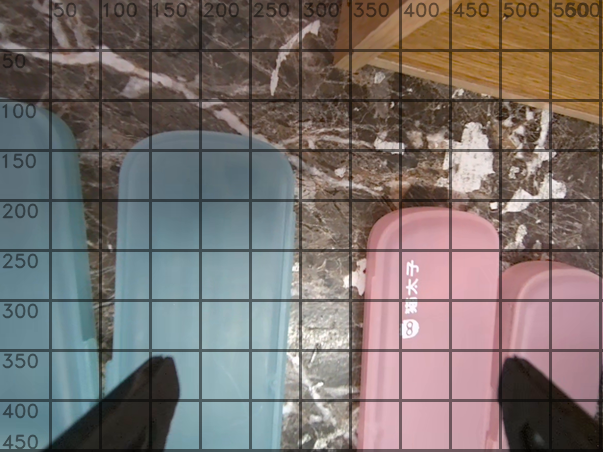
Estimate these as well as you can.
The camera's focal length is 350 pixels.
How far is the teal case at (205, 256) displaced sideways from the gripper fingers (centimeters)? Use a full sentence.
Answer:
To be in line with the teal case at (205, 256), the fingertips should slide 5.9 cm left.
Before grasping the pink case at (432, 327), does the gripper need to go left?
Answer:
No.
